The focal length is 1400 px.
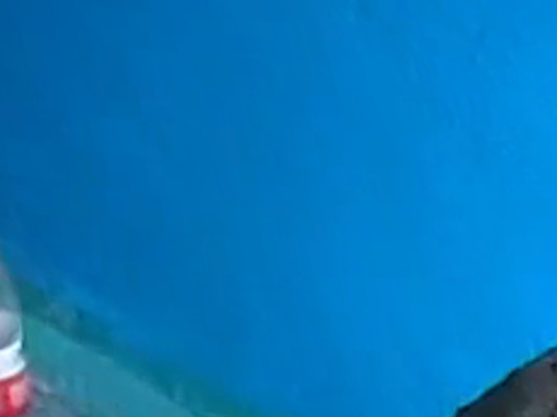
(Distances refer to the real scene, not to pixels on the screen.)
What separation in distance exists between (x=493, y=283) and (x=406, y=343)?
5.58 inches

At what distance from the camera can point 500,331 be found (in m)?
1.628

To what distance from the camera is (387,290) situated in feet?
5.232

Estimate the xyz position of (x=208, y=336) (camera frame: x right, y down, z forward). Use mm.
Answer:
(-86, 158, 1750)

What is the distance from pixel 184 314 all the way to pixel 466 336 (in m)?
0.368

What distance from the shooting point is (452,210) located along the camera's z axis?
148.3 cm

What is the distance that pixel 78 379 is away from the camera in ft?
6.209

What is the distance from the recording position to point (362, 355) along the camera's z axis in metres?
1.675

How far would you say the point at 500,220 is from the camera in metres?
1.473

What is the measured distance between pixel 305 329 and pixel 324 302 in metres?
0.051

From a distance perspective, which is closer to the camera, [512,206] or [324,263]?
[512,206]

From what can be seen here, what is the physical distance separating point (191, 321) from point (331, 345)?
19.8cm

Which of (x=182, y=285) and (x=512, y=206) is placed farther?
(x=182, y=285)

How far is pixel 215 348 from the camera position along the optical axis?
5.739 ft

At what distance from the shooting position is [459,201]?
1.463m

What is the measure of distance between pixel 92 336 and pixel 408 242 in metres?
0.535

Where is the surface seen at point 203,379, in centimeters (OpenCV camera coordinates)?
(-9.4, 21.6, 178.8)

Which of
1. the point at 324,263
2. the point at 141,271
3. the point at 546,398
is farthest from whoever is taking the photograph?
the point at 141,271

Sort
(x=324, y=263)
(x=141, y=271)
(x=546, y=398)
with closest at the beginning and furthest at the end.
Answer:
(x=546, y=398) < (x=324, y=263) < (x=141, y=271)

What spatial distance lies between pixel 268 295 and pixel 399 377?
0.612 feet

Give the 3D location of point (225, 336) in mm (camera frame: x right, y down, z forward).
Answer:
(-64, 156, 1727)

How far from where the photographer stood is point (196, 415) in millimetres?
1812
